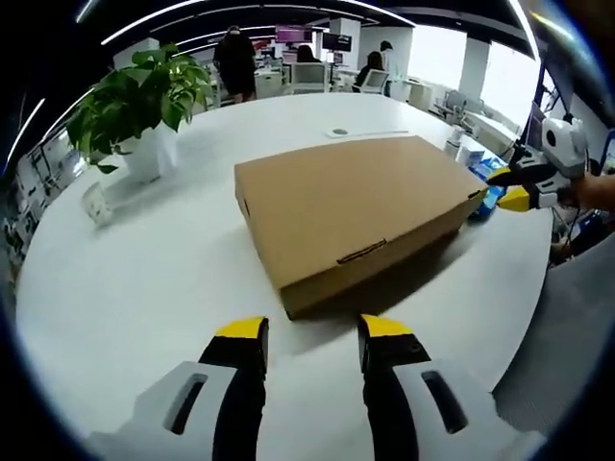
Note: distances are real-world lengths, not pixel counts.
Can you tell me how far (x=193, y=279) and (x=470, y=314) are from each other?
34.5 cm

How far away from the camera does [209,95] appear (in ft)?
1.20

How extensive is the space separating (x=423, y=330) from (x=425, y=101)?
5281 millimetres

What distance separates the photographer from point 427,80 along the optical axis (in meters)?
3.57

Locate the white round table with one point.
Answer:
(135, 288)

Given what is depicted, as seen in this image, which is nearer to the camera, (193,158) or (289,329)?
(289,329)

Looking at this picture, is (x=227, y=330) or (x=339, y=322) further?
(x=339, y=322)

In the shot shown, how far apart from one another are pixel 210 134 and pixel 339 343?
62.3 centimetres

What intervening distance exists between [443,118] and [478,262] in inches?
191.90

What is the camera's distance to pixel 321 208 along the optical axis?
159mm

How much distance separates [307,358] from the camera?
0.532 feet

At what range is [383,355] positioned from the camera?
65mm

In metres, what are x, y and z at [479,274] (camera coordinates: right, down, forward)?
(0.240, 0.066, 0.218)

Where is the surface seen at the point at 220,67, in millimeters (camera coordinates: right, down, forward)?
(-1154, -1969, 1696)

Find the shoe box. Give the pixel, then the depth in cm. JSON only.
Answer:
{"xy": [356, 206], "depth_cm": 16.2}

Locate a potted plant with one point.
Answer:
[144,101]

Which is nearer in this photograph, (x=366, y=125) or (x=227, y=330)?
(x=227, y=330)

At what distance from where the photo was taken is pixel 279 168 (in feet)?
0.65

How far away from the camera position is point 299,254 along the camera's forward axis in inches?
5.12

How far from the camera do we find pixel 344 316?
0.19m
